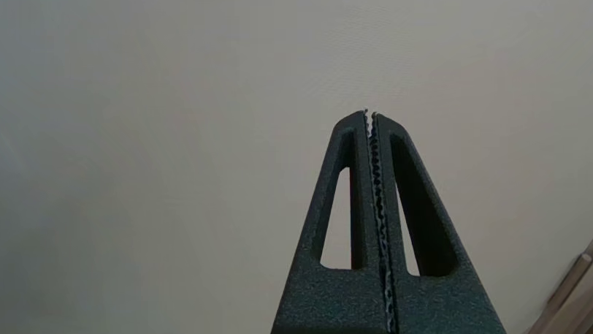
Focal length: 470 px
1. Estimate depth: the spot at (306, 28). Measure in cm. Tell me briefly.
Roughly 48.5 centimeters from the viewpoint.
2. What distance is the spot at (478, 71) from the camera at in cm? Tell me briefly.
Maybe 49.7 centimeters.
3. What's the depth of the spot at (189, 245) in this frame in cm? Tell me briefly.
I'd estimate 71.5 centimeters.
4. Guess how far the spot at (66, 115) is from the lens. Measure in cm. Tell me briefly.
58.5 centimeters.
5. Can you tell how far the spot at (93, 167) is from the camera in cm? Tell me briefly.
63.5 centimeters.
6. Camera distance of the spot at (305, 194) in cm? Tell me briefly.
Roughly 62.4 centimeters from the viewpoint.
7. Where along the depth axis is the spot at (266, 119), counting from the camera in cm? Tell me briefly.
Roughly 56.1 centimeters.
